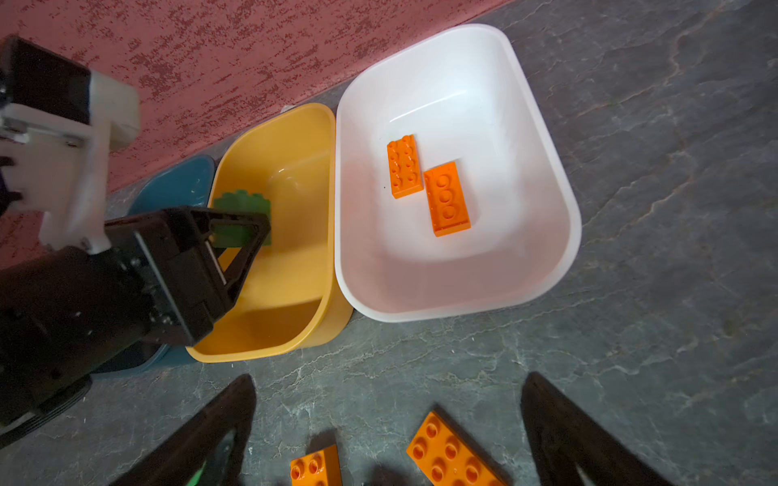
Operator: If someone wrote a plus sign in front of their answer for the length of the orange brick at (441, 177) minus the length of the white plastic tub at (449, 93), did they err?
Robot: yes
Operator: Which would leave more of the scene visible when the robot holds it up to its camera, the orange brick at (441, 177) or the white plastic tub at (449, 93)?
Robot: the orange brick
